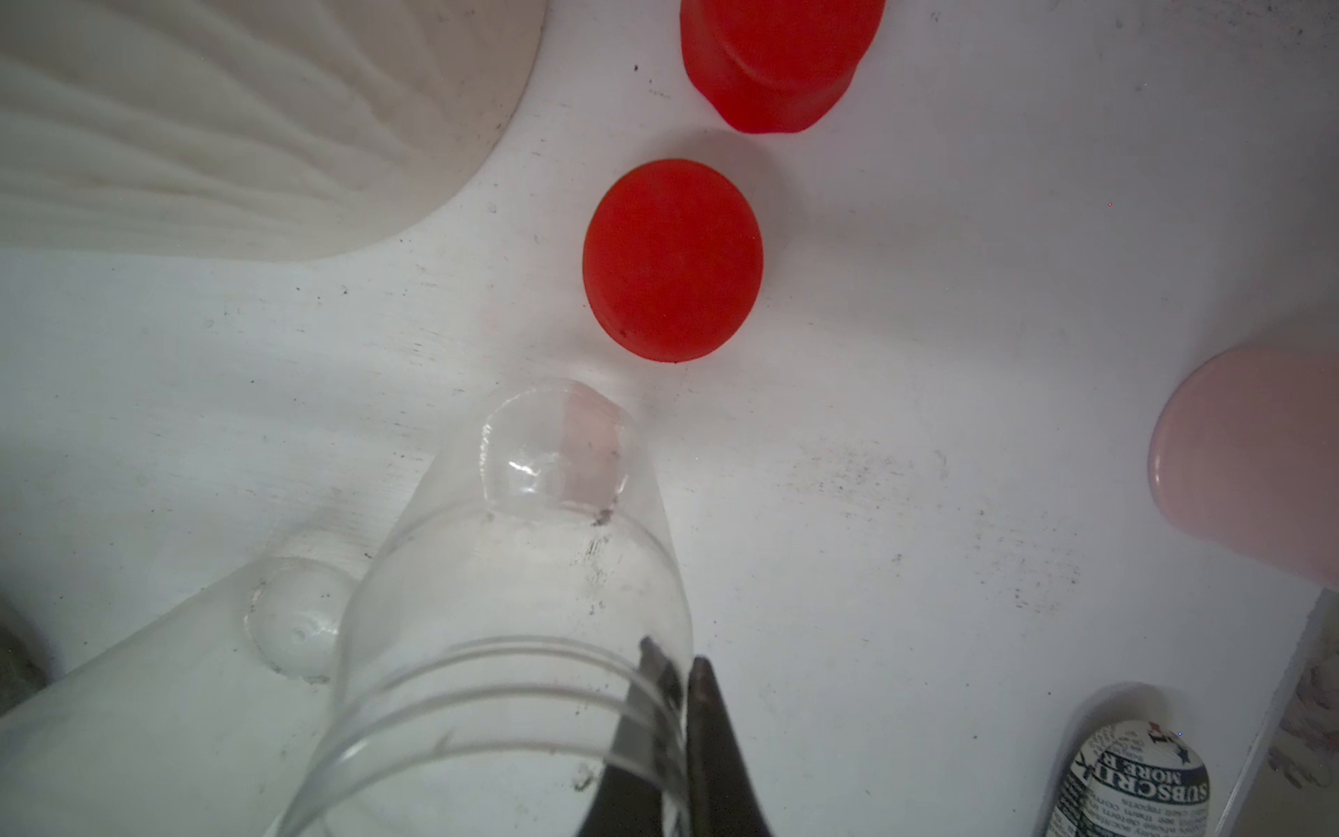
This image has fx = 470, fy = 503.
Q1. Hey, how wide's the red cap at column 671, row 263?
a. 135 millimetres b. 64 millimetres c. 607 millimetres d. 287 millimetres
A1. b. 64 millimetres

